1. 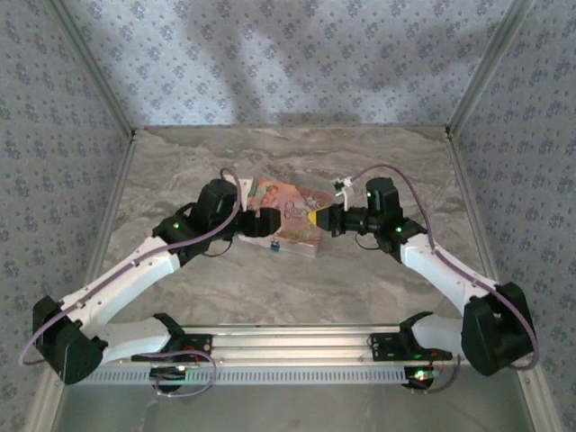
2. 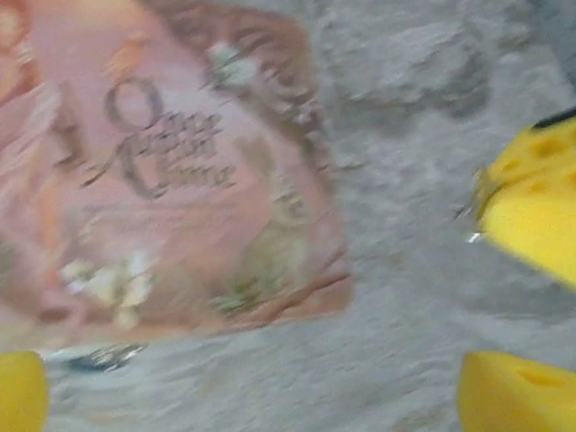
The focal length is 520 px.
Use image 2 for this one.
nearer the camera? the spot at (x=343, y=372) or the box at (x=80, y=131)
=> box at (x=80, y=131)
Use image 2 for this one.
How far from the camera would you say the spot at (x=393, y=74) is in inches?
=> 18.6
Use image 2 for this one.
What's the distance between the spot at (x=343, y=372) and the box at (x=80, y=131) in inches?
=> 9.3
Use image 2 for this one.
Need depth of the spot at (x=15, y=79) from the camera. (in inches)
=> 8.4
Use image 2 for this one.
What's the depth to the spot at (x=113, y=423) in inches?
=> 10.9
